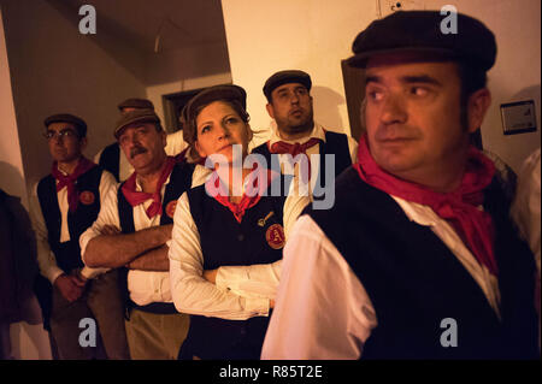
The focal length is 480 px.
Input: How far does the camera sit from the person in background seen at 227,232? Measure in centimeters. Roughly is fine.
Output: 136 cm.
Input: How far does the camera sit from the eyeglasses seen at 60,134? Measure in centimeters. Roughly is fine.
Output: 189 cm.
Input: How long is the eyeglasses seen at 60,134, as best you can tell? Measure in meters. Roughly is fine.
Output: 0.13 m.
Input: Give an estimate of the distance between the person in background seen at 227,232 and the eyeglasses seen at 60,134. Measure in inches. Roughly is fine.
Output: 37 in.
